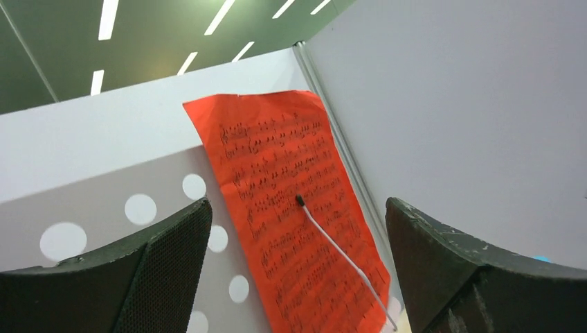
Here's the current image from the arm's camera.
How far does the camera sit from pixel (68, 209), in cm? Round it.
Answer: approx. 16cm
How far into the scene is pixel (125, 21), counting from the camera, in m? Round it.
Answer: approx. 2.20m
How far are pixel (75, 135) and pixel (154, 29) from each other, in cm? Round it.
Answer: approx. 223cm
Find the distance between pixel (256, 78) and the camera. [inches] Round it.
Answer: approx. 32in
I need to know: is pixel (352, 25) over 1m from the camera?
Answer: no
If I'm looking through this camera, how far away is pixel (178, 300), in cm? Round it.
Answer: approx. 11cm
